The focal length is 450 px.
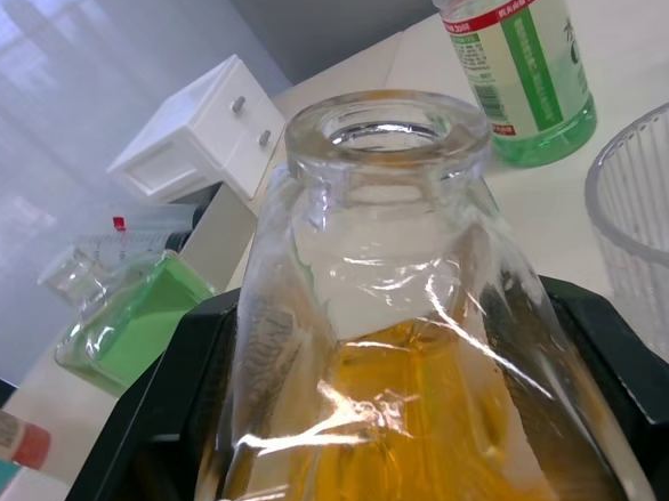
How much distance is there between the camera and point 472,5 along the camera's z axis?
9.29 inches

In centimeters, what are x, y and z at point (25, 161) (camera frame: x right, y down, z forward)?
(-45.3, -13.1, 66.6)

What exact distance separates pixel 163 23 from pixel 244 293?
0.916 m

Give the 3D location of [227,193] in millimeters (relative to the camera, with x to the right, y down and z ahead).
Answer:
(-97, -52, 414)

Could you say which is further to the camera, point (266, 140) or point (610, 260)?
point (266, 140)

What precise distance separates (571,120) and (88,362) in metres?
0.319

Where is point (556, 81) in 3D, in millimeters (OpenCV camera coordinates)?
(123, -93, 248)

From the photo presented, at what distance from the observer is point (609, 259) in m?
0.126

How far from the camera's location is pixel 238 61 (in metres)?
0.552

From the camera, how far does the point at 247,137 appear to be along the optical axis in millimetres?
508

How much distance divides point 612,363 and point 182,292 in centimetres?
28.0

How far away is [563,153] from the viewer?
278 millimetres

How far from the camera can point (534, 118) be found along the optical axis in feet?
0.875

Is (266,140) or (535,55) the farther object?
(266,140)

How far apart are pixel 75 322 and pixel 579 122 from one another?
1.092 feet

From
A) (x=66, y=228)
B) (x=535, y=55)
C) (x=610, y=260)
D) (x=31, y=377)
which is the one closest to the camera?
(x=610, y=260)

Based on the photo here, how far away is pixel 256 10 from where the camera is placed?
2.612ft

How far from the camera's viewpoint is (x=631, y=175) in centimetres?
13.9

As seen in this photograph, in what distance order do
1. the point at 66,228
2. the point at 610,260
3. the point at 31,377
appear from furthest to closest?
the point at 66,228 > the point at 31,377 > the point at 610,260

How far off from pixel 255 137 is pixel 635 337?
0.494m

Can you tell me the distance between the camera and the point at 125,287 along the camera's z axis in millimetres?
297

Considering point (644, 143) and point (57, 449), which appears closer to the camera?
point (644, 143)

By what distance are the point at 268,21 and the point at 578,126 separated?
0.682 metres
